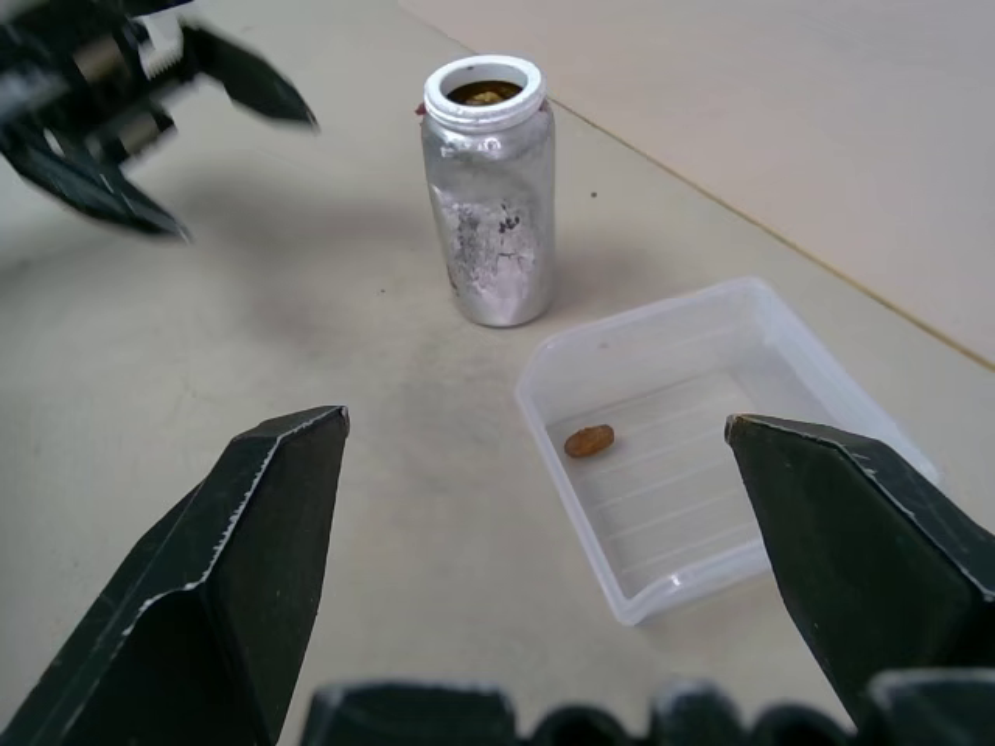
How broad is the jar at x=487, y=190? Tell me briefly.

The jar at x=487, y=190: about 4.9cm.

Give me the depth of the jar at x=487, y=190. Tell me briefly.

About 23.4cm from the camera.

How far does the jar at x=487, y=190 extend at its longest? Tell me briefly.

Probably 11.1cm.

